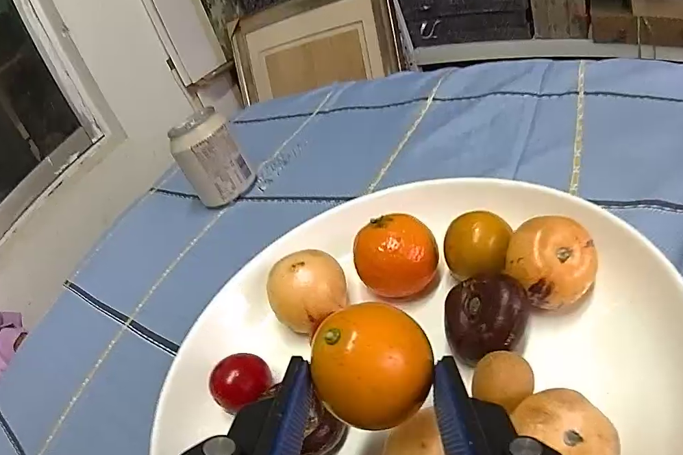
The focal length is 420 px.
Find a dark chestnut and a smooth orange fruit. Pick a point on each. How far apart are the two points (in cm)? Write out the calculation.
Dark chestnut: at (485, 306), depth ≈ 17.4 cm
Smooth orange fruit: at (370, 353), depth ≈ 11.6 cm
Offset across the image ≈ 4.9 cm
Depth offset = 17.4 − 11.6 = 5.8 cm
Distance = √(offset across the image² + depth offset²) = √(4.9² + 5.8²) = 7.6 cm
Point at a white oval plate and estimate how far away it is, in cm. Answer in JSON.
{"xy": [637, 350], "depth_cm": 15.4}
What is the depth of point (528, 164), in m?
0.29
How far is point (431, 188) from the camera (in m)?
0.25
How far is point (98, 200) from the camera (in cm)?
113.7
